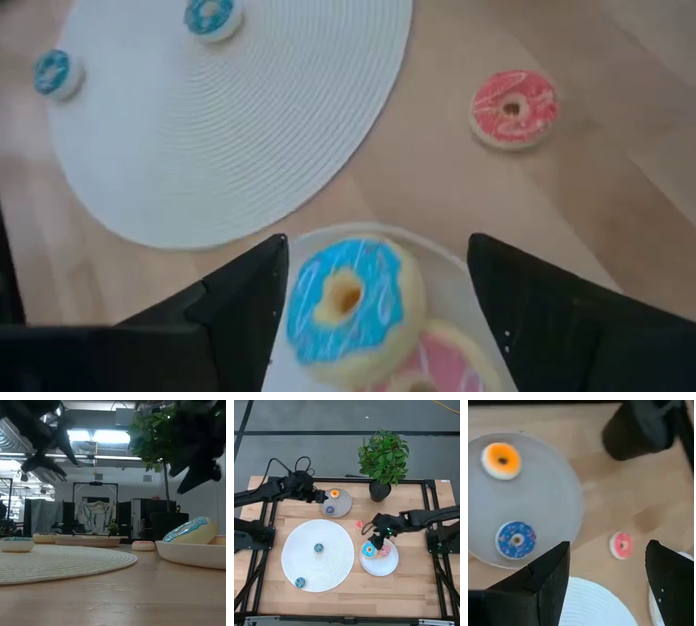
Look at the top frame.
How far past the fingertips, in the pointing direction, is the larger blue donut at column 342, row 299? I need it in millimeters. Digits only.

67

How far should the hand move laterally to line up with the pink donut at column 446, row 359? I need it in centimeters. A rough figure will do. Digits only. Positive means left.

-4

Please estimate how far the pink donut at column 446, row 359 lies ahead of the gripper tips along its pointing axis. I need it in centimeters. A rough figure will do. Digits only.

4

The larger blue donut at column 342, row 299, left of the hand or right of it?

left

